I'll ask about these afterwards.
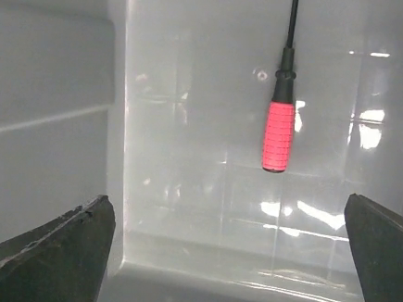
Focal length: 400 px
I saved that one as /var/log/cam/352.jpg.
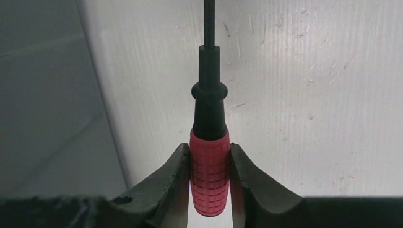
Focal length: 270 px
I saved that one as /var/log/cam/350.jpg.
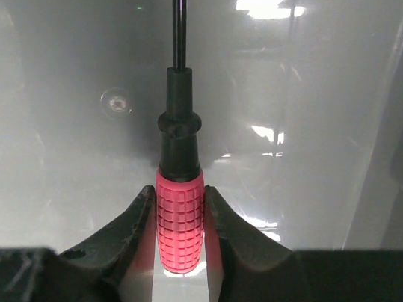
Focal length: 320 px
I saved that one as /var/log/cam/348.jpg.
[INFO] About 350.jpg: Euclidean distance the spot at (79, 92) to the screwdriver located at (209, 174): 0.137 m
